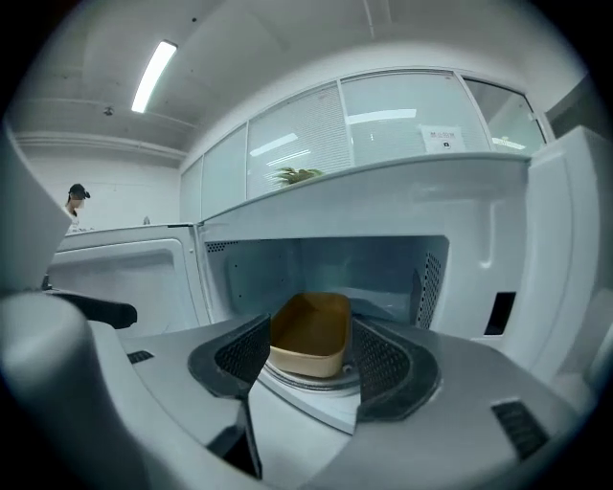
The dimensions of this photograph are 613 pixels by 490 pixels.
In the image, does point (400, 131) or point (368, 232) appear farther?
point (400, 131)

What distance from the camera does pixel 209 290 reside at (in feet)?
0.70

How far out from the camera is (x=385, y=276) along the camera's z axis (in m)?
0.31

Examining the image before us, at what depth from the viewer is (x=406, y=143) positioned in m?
0.76

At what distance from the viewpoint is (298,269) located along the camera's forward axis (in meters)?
0.41

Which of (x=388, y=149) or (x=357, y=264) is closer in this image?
(x=357, y=264)

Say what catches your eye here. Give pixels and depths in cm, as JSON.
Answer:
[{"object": "microwave", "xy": [431, 197], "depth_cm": 4.6}]

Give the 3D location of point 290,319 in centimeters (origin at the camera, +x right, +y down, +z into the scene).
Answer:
(-3.1, 13.7, 24.8)

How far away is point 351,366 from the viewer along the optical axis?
15.1cm

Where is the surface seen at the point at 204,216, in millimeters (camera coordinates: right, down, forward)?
(-1502, -408, 1837)

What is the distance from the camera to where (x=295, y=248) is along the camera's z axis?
0.40 meters

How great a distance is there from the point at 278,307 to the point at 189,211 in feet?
9.08

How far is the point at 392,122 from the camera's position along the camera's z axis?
76.9 centimetres

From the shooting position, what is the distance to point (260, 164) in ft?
4.27

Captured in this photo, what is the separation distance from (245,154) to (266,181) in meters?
0.52

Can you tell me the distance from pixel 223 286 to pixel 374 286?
32.7 centimetres

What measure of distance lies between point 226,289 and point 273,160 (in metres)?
1.33

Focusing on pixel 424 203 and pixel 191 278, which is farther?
pixel 191 278
